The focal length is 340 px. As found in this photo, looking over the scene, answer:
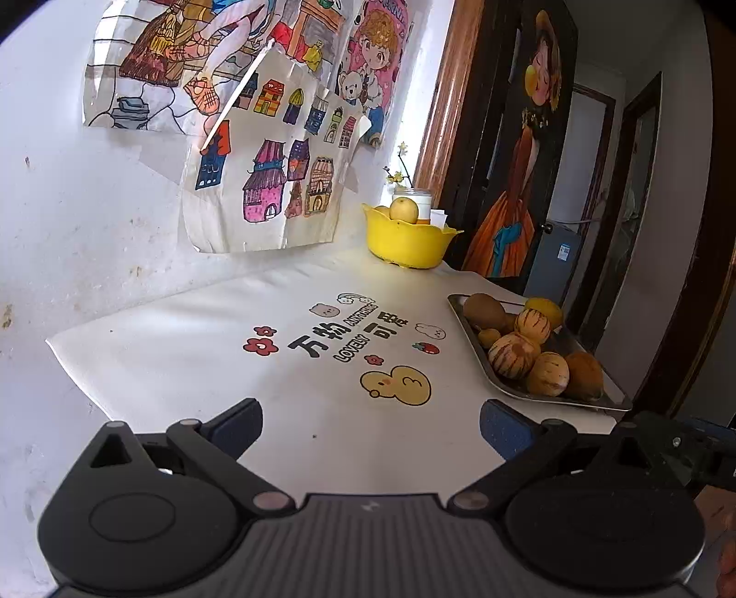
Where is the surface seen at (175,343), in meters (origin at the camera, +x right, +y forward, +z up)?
(-0.167, 0.255, -0.020)

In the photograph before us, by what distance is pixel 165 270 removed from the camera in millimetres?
316

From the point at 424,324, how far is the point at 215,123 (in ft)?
1.132

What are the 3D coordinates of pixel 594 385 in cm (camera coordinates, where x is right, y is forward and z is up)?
(22.7, 29.0, -6.7)

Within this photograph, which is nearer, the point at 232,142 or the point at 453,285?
the point at 232,142

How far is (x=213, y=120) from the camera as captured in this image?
29.0cm

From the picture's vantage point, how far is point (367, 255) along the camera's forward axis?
71.4 centimetres

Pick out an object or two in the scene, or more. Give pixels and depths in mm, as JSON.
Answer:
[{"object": "printed duck", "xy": [395, 383], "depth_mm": 292}]

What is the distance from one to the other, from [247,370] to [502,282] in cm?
135.8

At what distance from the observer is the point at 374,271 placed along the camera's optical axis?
0.617 m

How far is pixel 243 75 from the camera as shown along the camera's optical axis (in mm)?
290

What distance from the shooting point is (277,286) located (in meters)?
0.436

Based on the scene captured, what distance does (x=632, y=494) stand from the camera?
1.94 inches

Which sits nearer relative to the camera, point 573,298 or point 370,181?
point 370,181

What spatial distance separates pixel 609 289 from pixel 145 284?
8.618ft

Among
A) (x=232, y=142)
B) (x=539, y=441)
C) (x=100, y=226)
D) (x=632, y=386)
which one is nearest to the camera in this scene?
(x=539, y=441)

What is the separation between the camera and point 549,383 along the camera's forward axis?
0.295 m

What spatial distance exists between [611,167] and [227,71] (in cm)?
271.3
